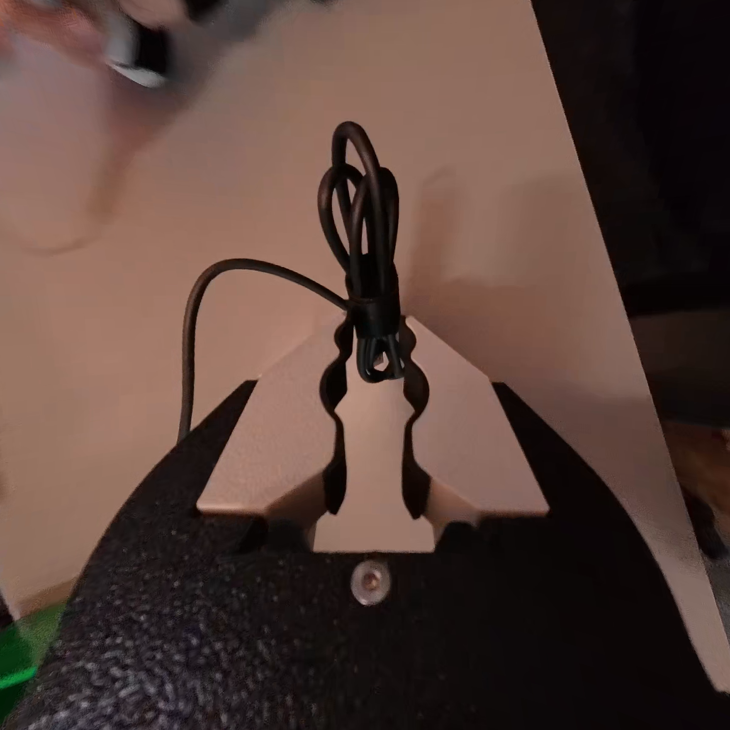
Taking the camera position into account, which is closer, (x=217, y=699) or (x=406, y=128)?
(x=217, y=699)

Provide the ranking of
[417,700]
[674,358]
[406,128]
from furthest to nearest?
[674,358], [406,128], [417,700]

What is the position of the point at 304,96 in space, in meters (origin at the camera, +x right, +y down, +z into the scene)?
(-0.040, -0.182, 0.219)

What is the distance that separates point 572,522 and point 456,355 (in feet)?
0.183

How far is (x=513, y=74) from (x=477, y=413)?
9.11 inches

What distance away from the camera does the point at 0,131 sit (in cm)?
26.0

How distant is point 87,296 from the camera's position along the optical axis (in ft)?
0.886

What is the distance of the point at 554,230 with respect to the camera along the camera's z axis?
20.7 cm

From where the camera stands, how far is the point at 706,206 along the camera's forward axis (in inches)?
9.11

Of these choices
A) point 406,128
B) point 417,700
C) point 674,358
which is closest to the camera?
point 417,700

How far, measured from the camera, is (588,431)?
22.3 cm

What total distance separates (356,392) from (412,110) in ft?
0.631

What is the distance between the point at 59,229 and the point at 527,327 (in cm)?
35.9

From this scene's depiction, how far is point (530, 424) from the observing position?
8.2cm

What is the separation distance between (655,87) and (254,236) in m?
0.299

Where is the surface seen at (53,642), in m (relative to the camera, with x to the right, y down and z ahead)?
(-0.044, 0.039, 0.051)

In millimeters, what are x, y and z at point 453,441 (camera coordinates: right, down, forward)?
(21, 17, 78)

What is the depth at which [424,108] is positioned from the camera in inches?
8.19

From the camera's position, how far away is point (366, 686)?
42mm

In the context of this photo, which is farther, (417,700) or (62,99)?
(62,99)

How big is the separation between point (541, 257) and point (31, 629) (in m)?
0.474

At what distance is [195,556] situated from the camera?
5.9 centimetres

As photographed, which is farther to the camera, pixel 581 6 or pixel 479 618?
pixel 581 6
